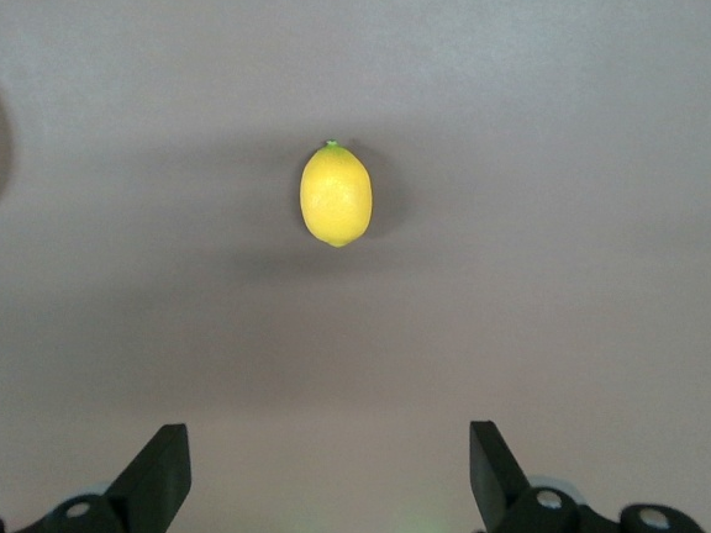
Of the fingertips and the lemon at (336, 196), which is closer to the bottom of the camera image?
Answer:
the fingertips
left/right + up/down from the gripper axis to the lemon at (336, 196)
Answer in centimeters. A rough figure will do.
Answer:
1 to the left, 8 up
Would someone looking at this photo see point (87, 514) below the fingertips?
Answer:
yes
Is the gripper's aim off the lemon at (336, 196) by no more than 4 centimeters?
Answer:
no
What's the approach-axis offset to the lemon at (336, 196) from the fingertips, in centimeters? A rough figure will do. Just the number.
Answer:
24
